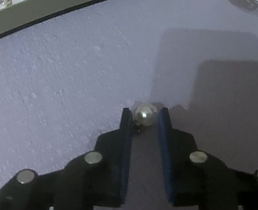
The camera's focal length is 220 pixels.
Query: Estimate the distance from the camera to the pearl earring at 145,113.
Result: around 128 mm
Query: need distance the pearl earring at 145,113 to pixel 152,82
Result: around 30 mm
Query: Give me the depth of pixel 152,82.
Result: around 149 mm
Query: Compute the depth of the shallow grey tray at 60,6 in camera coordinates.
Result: around 165 mm
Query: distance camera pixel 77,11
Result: around 177 mm
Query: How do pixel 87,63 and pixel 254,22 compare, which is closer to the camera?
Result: pixel 87,63
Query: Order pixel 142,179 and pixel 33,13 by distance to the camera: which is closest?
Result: pixel 142,179
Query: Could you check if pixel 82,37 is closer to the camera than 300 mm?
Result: yes
